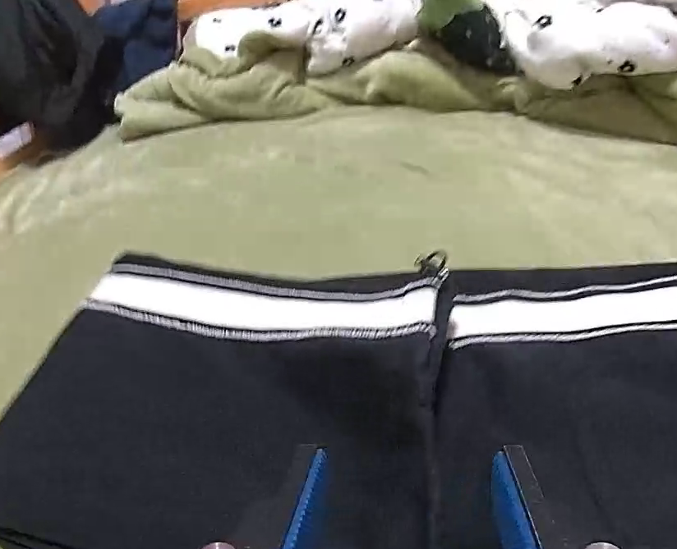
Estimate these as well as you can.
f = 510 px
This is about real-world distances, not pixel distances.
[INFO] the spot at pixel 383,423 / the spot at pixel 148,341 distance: 175 mm
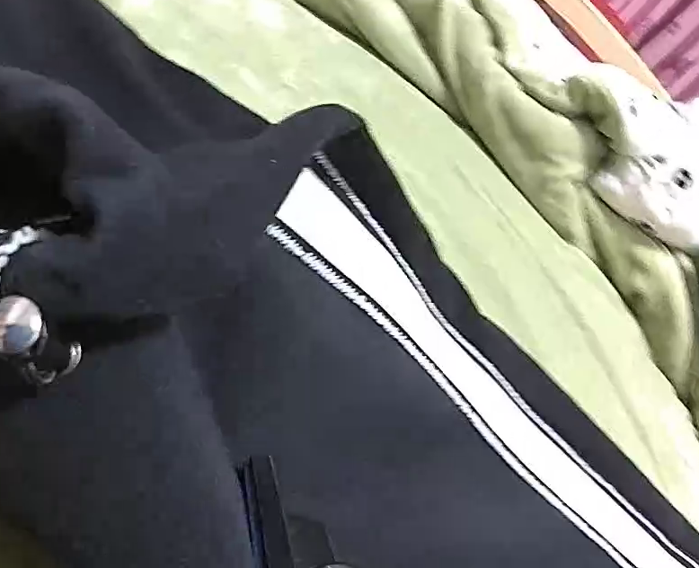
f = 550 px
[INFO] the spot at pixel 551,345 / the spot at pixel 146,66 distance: 316 mm
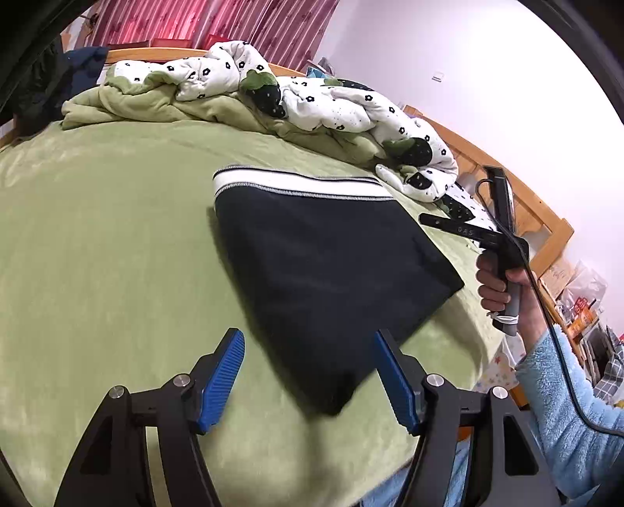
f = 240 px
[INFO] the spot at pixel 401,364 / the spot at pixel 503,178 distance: 285 mm
